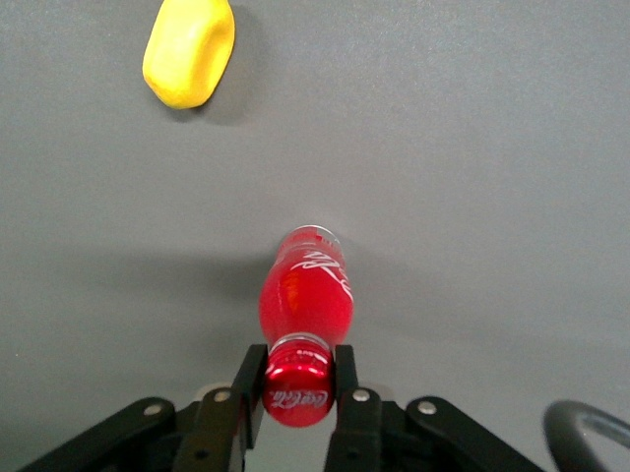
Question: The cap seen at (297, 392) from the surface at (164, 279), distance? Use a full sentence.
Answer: The cap seen at (297, 392) and the surface at (164, 279) sit about 21.9 centimetres from each other.

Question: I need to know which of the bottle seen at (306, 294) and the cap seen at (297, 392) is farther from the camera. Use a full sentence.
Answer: Seen from the camera, of the bottle seen at (306, 294) and the cap seen at (297, 392) the further one is the bottle.

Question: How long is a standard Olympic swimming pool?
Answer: 50 metres

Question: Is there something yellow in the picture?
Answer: Yes, there is.

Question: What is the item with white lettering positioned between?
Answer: The two black gripper fingers

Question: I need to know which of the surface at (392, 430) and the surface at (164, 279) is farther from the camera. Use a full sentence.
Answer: Comparing the surface at (164, 279) and the surface at (392, 430), the more distant object is the surface at (164, 279).

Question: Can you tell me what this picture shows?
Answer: A black gripper is closing around a shiny red Coca-Cola bottle on a plain grey surface, with a smooth yellow object lying farther away.

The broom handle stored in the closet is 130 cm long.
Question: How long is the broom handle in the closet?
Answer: The broom handle is 130 cm long.

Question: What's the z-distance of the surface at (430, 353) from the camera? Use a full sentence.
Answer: The distance from the camera to the surface at (430, 353) is 33.0 centimetres.

